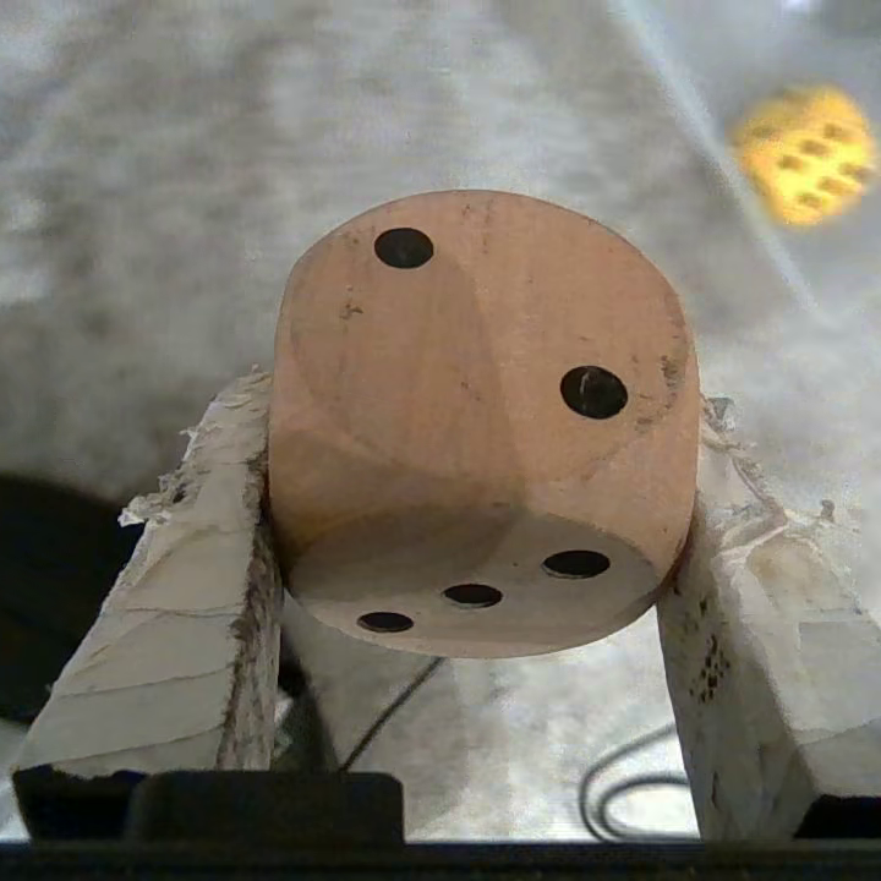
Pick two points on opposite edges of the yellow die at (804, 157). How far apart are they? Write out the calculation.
True size ≈ 5.7 cm
Endpoints: (753, 184), (867, 124)
Size in pixels = sqrt((867 - 753)^2 + (184 - 124)^2) = 129 px
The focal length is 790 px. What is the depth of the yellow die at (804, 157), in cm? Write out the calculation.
Distance = focal length * true size / size in pixels = 790 * 5.7 / 129 = 34.9 cm
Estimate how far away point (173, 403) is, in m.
0.478
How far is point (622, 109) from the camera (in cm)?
40.2
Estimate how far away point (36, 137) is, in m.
0.400
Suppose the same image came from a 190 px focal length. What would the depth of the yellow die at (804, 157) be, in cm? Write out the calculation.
Distance = focal length * true size / size in pixels = 190 * 5.7 / 129 = 8.4 cm
